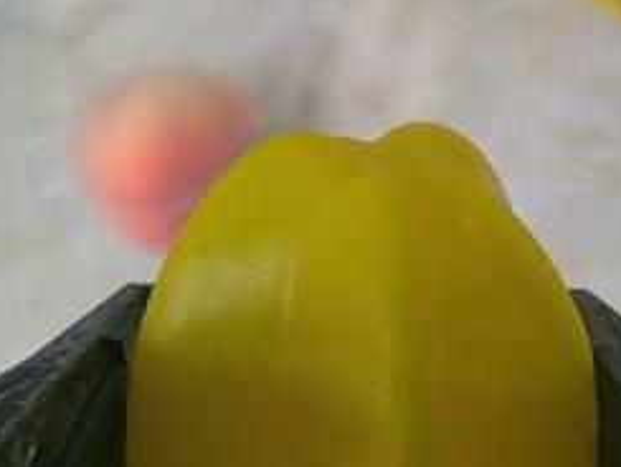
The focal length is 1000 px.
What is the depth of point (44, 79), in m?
0.533
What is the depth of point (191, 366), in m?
0.110
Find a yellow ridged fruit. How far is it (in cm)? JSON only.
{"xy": [366, 430], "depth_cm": 9.9}
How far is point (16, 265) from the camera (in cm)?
52.7
